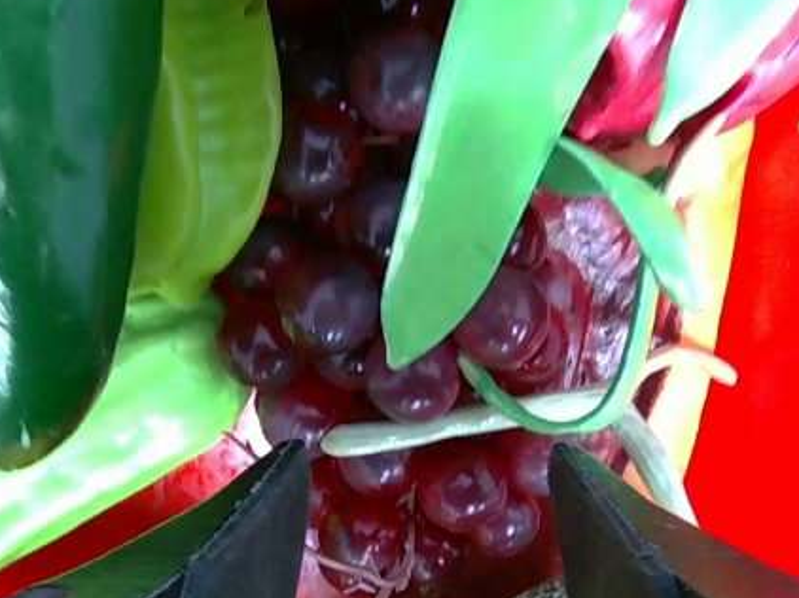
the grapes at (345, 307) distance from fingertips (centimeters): 4
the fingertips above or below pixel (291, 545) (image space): above
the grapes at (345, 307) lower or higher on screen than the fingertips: higher
